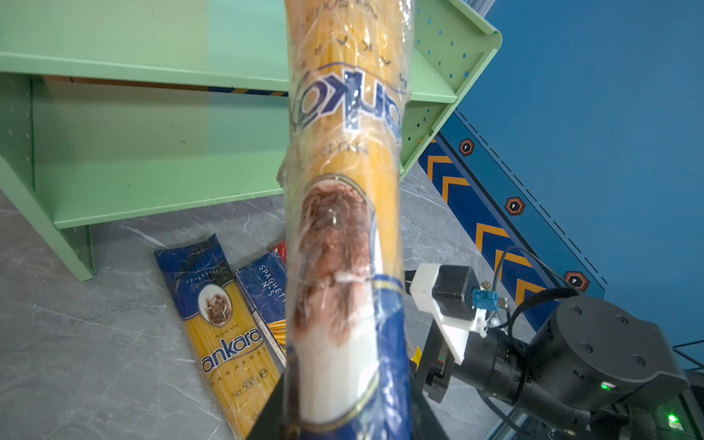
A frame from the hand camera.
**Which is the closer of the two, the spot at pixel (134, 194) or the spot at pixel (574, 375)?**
The spot at pixel (574, 375).

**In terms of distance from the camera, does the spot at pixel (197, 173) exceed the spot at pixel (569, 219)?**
No.

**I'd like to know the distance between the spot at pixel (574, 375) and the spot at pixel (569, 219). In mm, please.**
526 millimeters.

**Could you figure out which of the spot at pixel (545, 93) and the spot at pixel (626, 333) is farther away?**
The spot at pixel (545, 93).

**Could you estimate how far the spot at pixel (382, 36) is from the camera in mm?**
97 millimeters.

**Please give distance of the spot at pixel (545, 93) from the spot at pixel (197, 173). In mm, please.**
702 millimeters.

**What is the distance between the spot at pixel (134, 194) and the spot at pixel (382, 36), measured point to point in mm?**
309 millimeters.

